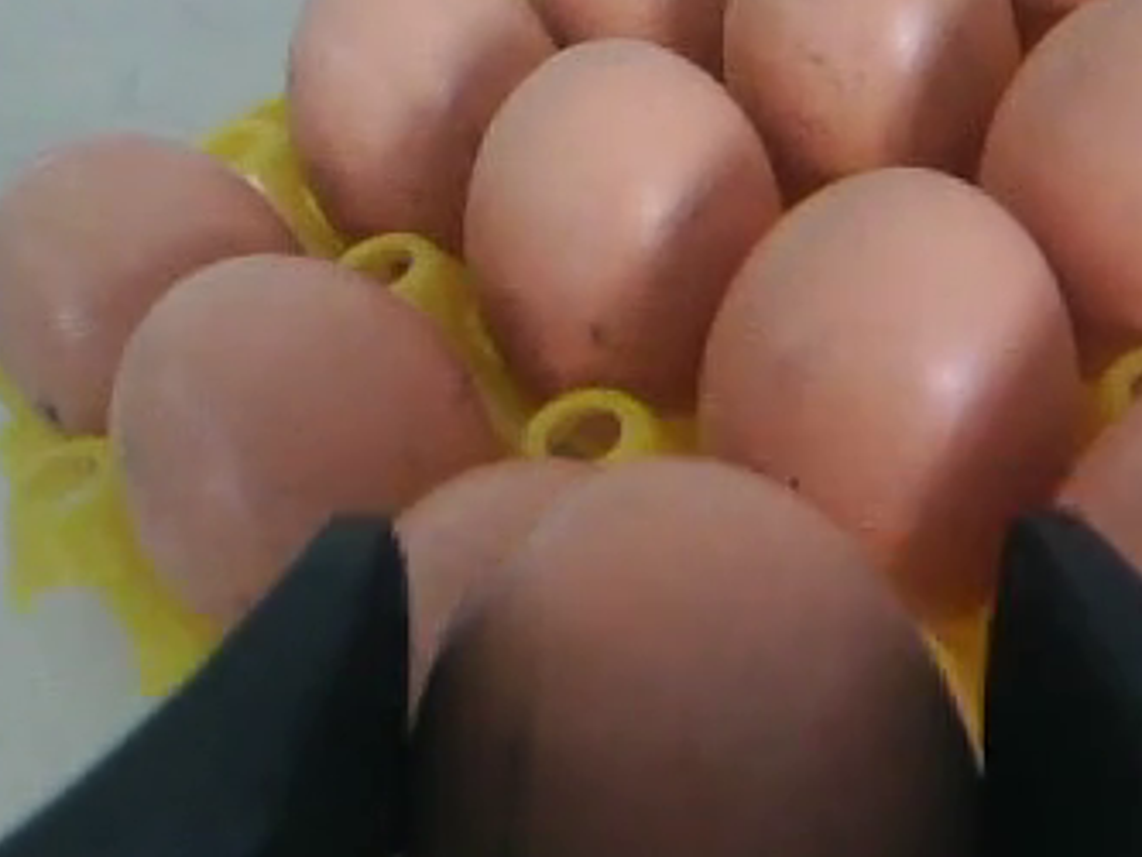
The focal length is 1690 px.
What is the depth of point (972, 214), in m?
0.186
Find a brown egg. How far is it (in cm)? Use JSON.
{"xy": [697, 848], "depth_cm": 9.5}
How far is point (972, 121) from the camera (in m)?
0.235
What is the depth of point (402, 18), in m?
0.245
